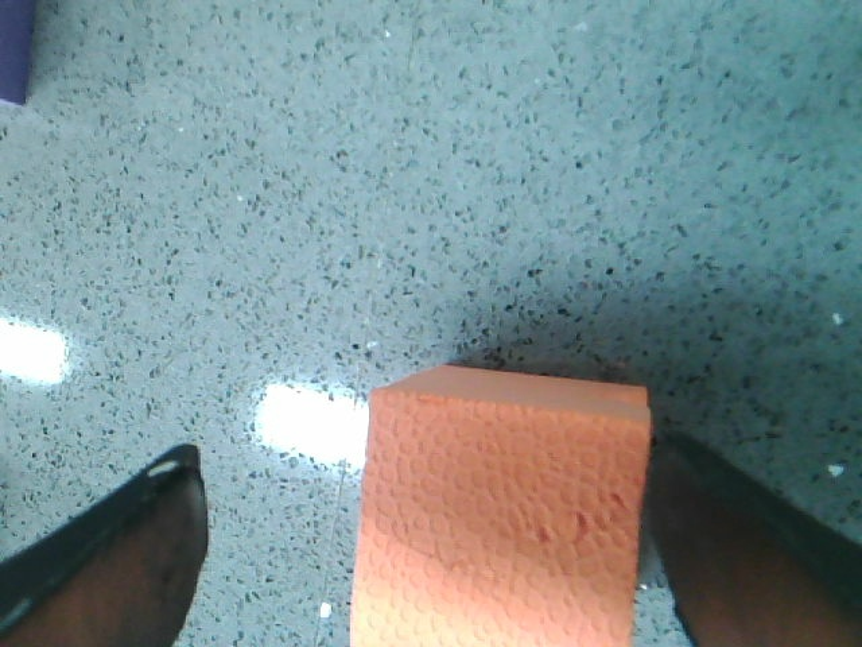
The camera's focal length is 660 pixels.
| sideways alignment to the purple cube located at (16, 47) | 6 inches left |
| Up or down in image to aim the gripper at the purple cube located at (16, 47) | up |
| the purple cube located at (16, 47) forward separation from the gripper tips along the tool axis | 6 inches |
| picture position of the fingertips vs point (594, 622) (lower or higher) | higher |
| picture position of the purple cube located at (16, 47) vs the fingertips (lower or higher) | higher |
